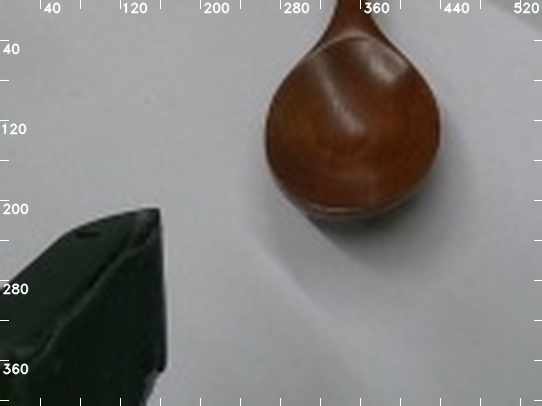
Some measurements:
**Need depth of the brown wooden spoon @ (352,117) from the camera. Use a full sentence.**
The brown wooden spoon @ (352,117) has a depth from the camera of 6.8 in.

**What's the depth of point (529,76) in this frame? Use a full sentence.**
Looking through the camera, point (529,76) is about 7.5 in away.

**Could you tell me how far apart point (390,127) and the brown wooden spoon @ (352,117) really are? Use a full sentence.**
The Euclidean distance from point (390,127) to the brown wooden spoon @ (352,117) measures 0.4 in.

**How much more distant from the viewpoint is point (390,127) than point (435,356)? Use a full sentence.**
The depth gap between point (435,356) and the farther point (390,127) is 1.1 in.

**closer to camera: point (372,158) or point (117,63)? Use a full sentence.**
Of point (372,158) and point (117,63), the shallower in depth is point (372,158).

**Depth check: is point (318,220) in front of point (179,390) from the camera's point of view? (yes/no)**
No

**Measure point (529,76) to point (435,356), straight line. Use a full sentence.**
The distance separating point (529,76) and point (435,356) is roughly 3.5 in.

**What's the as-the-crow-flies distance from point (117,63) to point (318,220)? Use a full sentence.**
From point (117,63) to point (318,220) it is 3.4 in.

